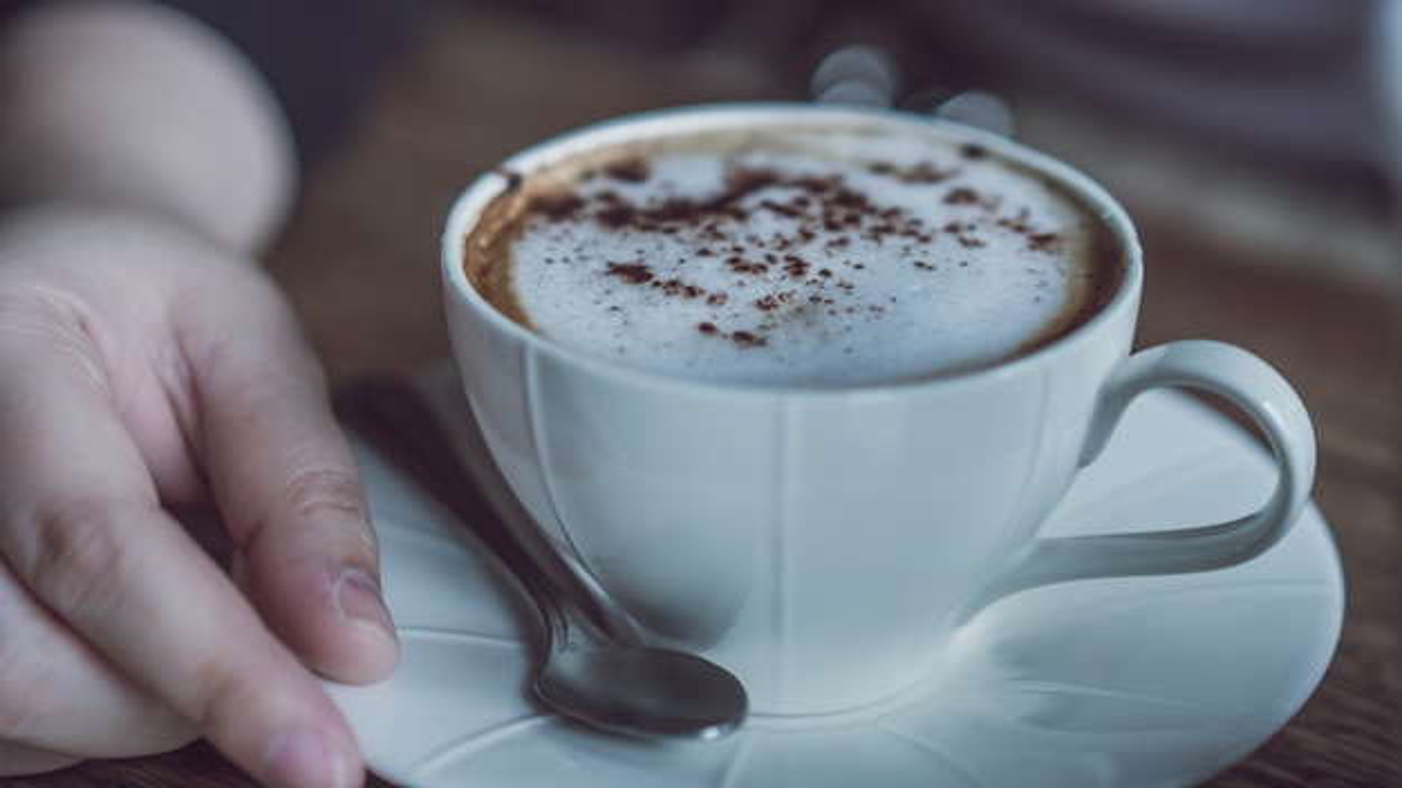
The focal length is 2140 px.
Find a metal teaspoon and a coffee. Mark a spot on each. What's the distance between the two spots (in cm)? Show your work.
Metal teaspoon: pixel (572, 634), depth ~ 29.8 cm
Coffee: pixel (796, 256), depth ~ 30.5 cm
Offset across the image ~ 6.2 cm
Depth offset = 30.5 - 29.8 = 0.7 cm
Distance = sqrt(offset across the image**2 + depth offset**2) = sqrt(6.2**2 + 0.7**2) = 6.2 cm
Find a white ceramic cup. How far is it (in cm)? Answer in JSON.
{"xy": [840, 468], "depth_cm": 26.8}
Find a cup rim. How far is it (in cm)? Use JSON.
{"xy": [778, 115], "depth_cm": 35.6}
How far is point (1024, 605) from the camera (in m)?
0.314
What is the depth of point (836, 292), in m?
0.295
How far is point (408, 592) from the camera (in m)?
0.310
